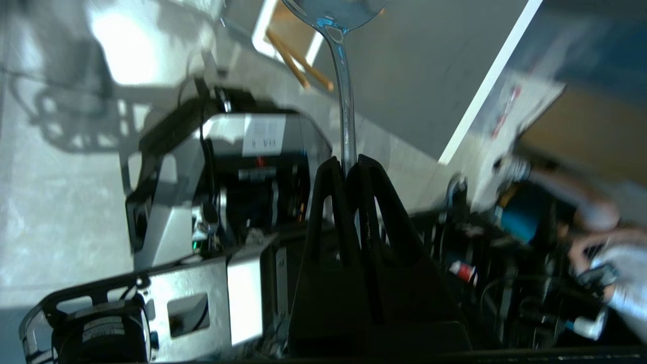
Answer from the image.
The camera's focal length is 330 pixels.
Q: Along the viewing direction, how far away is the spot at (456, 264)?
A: 0.688 m
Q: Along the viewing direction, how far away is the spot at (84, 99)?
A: 0.798 m
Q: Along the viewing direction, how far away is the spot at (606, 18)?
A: 0.523 m
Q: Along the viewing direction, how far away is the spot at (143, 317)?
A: 0.427 m
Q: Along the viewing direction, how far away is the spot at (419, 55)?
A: 0.321 m
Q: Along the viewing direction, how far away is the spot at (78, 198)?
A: 0.903 m
